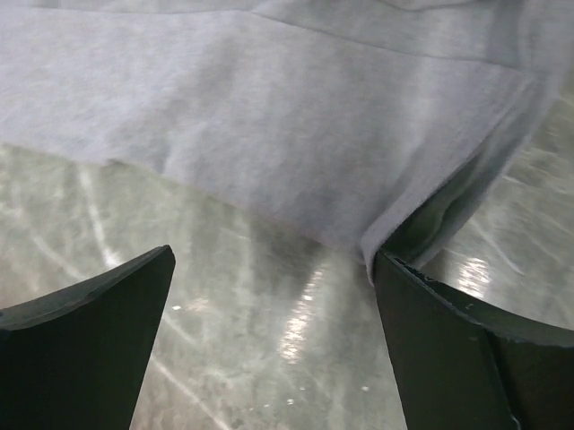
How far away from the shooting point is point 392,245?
0.17 meters

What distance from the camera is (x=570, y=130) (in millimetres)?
157

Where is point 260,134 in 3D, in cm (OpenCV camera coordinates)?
(-1.5, -4.8, 20.4)

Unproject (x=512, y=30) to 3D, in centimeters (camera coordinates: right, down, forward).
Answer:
(10.6, -8.8, 16.3)

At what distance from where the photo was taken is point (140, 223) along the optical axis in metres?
0.23

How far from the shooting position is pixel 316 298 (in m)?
0.20

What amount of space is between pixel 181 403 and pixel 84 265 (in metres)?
0.12

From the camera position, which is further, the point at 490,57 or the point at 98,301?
the point at 490,57

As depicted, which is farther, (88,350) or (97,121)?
(97,121)

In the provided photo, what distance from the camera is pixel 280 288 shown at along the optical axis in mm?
202

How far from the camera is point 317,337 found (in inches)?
7.71

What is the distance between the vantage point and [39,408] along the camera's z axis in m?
0.07

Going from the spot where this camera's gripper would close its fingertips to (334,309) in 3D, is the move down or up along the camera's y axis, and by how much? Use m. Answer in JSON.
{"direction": "down", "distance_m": 0.033}

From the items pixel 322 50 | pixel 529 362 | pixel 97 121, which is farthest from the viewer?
pixel 97 121

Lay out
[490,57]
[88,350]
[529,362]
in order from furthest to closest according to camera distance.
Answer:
[490,57], [88,350], [529,362]

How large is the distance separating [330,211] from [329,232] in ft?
0.04

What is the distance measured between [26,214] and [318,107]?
0.771ft

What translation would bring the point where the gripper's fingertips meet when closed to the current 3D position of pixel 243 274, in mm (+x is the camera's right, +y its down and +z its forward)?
(-19, 16, 60)

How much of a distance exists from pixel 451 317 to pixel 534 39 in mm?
152

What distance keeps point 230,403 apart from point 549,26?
259 mm

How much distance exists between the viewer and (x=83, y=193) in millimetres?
246

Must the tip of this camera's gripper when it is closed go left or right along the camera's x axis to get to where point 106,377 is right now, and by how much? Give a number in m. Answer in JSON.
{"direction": "left", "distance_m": 0.044}

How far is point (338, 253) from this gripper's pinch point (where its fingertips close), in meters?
0.05

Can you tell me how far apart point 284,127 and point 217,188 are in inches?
2.15

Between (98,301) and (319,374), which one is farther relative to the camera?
(319,374)

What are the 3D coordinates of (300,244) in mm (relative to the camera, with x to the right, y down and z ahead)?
(8, 15, 198)

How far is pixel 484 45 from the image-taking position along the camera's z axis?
0.17 meters
